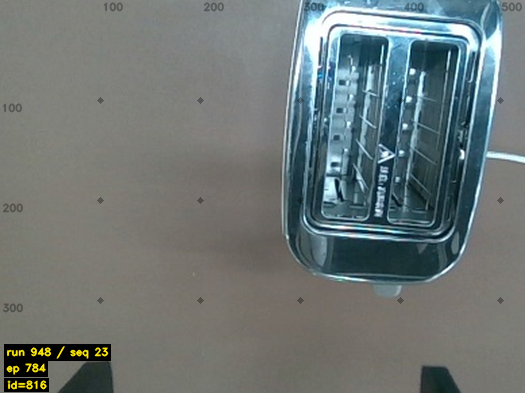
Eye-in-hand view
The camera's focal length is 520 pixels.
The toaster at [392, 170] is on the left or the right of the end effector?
Right

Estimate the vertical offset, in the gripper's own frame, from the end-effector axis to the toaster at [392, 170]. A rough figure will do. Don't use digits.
Up by four centimetres

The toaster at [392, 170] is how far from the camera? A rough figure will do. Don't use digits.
Forty centimetres

